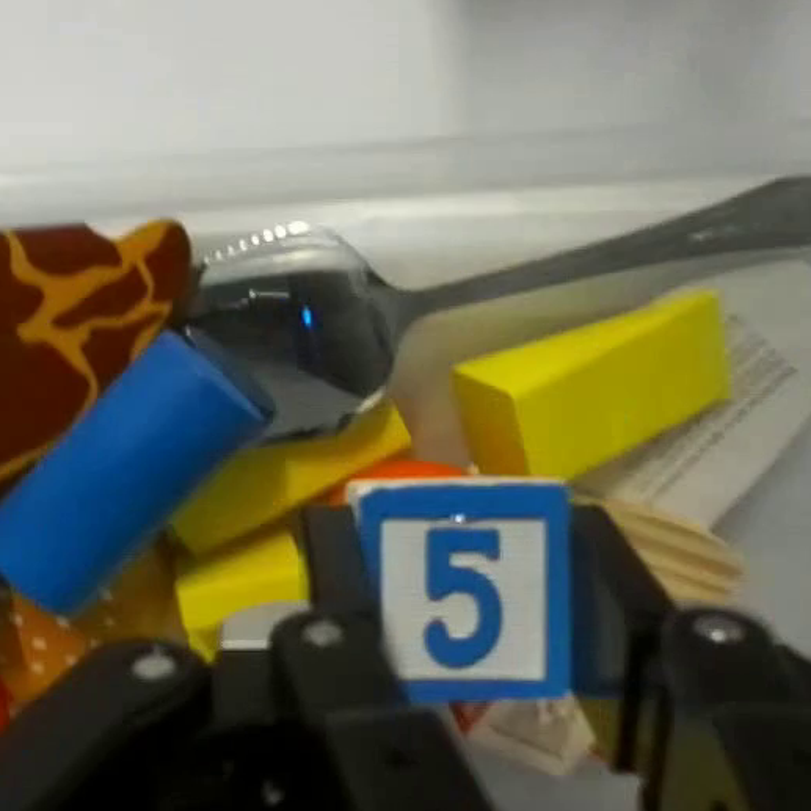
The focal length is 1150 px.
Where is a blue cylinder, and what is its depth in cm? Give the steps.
Position in the image: (174, 418)
Edges: (11, 583), (222, 372)
Size in pixels = √((222 − 11)² + (583 − 372)²) = 298 px
Physical size ≈ 6.0 cm
Distance = focal length × physical size ÷ size in pixels = 1150 × 6.0 ÷ 298 = 23.2 cm
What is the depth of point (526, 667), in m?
0.156
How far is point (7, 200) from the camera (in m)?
0.142
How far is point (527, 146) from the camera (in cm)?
26.5
